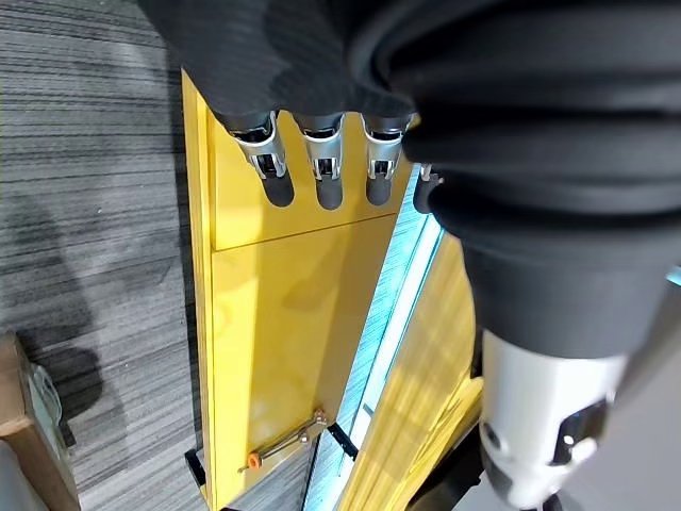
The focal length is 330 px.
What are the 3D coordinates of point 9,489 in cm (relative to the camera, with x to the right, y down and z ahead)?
(-40.6, 25.5, 38.8)

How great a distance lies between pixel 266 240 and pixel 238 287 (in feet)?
0.30

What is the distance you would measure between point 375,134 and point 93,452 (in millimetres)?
993

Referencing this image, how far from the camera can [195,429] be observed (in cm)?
98.8

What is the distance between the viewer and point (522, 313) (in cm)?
6.1

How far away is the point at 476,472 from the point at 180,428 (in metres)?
0.84

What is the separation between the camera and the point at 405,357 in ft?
0.73

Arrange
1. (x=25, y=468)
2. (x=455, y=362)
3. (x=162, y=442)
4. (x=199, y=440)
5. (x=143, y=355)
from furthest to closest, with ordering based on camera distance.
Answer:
(x=199, y=440)
(x=162, y=442)
(x=143, y=355)
(x=25, y=468)
(x=455, y=362)

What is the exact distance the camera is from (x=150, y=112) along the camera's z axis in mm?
514

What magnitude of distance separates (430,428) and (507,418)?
6.48 inches

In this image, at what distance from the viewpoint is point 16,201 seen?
0.46 meters

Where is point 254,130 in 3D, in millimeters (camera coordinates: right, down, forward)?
(-32, -50, 115)

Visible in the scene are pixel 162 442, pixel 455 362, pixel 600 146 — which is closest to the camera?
pixel 600 146

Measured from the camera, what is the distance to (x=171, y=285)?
69.2 cm

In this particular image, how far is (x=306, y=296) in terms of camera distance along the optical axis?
2.247 feet

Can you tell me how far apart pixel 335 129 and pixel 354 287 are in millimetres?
672

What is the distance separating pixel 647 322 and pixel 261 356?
68.4cm

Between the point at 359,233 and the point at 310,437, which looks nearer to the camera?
the point at 359,233

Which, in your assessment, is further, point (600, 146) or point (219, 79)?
point (219, 79)

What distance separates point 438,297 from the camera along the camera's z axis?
190 mm

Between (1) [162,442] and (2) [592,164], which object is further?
(1) [162,442]

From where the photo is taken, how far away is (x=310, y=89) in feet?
0.26

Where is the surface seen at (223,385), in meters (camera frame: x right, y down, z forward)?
(-0.243, 0.215, 0.651)
